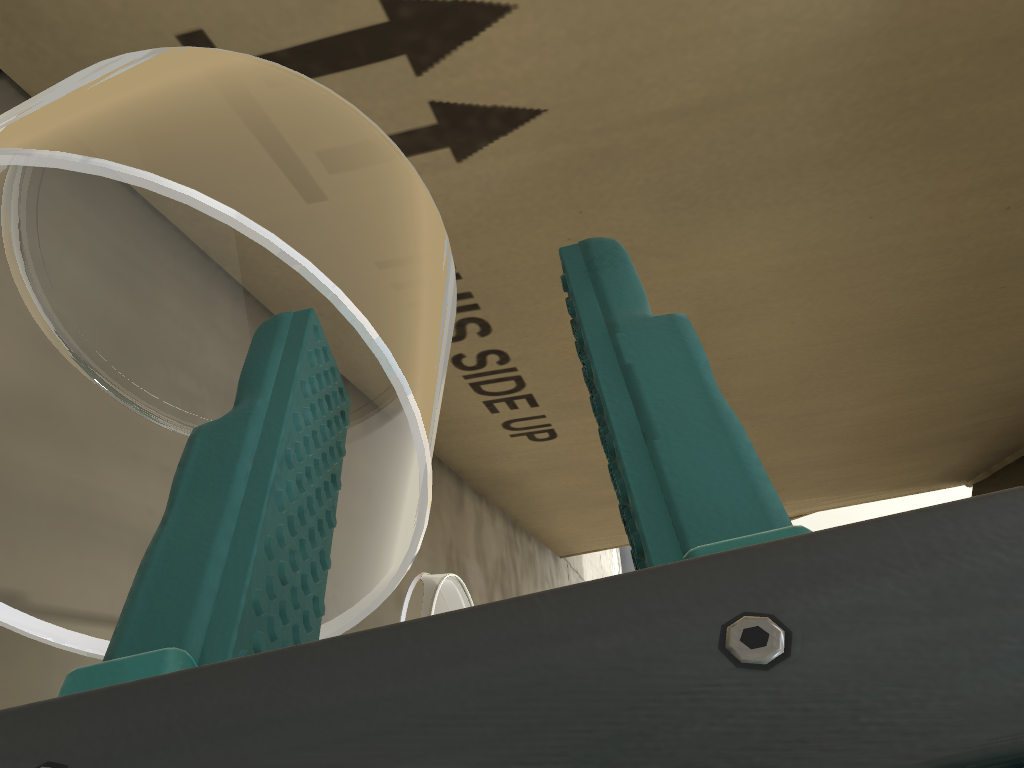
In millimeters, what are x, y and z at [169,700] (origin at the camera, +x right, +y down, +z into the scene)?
(-25, 23, 66)

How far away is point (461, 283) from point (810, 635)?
254 millimetres

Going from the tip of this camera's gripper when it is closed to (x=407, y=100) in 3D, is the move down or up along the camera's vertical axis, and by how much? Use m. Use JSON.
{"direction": "up", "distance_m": 0.059}

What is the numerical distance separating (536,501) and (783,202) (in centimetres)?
39.2

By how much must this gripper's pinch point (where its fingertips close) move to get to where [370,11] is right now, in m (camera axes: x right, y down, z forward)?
(-0.019, -0.069, 0.037)

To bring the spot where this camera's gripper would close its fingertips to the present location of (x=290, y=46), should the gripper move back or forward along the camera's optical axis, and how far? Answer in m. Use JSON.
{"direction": "forward", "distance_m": 0.045}

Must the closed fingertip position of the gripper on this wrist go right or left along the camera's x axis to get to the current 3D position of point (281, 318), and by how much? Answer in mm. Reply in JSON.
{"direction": "left", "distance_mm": 27}

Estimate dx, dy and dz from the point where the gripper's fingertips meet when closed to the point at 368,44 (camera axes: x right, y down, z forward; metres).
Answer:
(-0.021, -0.066, 0.046)

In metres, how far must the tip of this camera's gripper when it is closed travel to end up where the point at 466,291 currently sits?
0.160

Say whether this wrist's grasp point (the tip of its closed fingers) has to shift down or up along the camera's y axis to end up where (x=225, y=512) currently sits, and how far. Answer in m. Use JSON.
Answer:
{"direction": "down", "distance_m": 0.025}

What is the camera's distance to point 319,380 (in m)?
0.139

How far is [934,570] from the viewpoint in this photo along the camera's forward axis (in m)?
0.060

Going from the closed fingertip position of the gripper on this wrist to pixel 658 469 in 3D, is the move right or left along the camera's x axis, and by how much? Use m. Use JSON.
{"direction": "right", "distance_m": 0.026}

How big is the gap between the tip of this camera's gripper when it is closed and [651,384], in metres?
0.054

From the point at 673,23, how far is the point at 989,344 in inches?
10.70

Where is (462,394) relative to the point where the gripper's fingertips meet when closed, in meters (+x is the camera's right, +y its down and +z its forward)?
(-0.012, 0.015, 0.255)

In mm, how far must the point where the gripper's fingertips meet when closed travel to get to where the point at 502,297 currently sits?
166

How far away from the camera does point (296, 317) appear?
145 mm

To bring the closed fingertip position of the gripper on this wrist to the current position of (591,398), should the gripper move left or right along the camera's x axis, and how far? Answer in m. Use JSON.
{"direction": "right", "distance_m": 0.022}

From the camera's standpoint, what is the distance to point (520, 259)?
0.290 m
